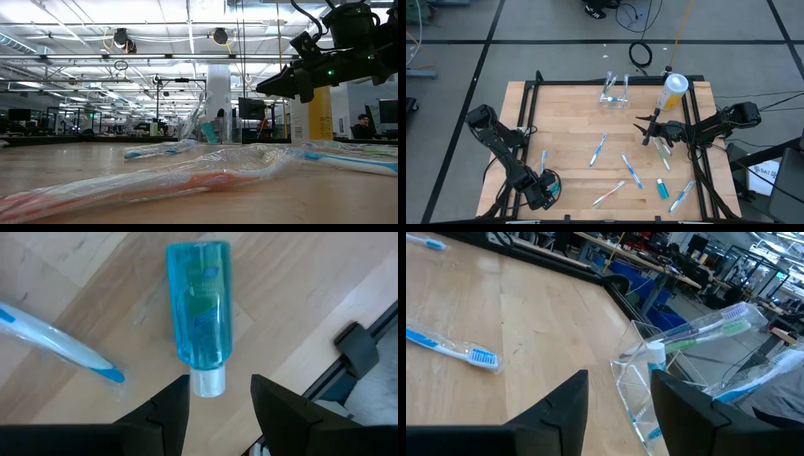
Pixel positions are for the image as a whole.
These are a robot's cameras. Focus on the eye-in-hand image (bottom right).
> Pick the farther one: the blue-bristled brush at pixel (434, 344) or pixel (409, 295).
Pixel (409, 295).
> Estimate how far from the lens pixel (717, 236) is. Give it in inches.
180.8 inches.
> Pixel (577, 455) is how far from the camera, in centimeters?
8.3 centimeters.
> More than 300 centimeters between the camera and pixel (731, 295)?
Yep.
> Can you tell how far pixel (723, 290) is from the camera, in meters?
4.854 meters.
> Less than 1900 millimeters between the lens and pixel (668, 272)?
Nope.
